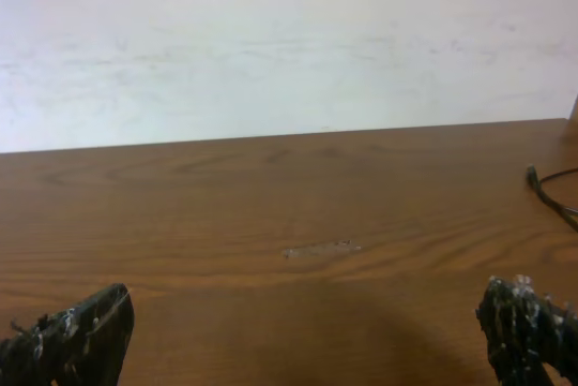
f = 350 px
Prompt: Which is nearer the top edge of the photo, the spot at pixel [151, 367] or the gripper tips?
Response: The gripper tips.

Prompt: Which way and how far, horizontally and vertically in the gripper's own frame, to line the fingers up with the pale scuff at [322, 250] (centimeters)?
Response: 2.2 centimetres to the right, then 13.4 centimetres down.

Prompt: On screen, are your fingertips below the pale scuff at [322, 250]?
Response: Yes.

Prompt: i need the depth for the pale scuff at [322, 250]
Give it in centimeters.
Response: 36.1 centimetres.

